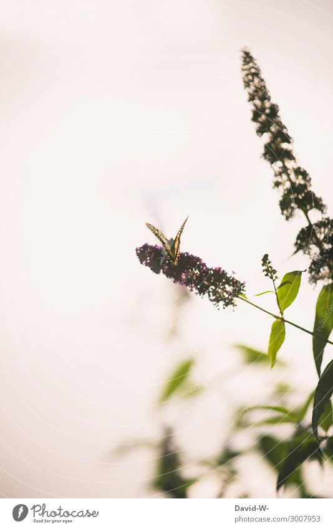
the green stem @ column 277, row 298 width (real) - 0.2 centimeters
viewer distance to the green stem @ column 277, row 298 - 57.6 centimeters
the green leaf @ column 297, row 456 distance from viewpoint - 61.8 centimeters
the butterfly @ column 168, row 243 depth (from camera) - 61.6 centimeters
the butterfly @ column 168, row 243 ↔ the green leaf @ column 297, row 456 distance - 30.3 centimeters
